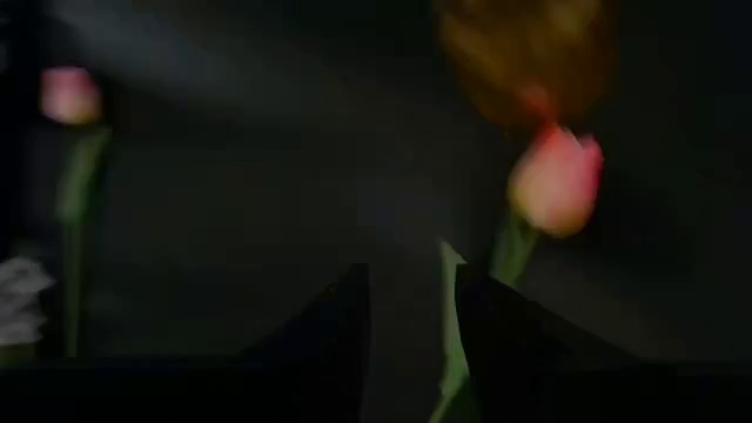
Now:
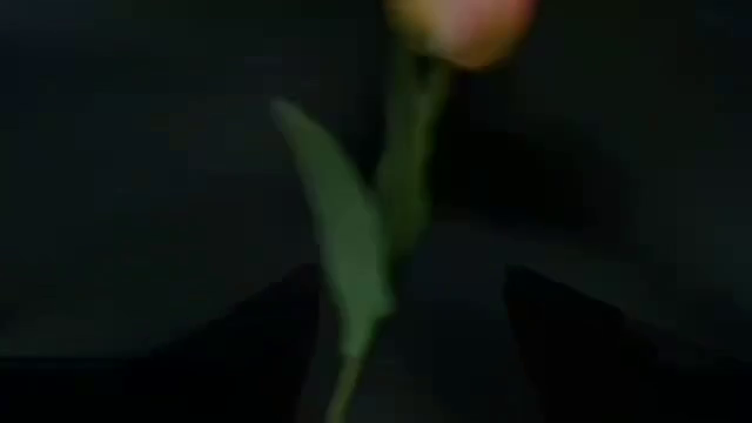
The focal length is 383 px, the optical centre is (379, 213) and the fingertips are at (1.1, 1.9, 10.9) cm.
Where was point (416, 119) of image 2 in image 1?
[516, 255]
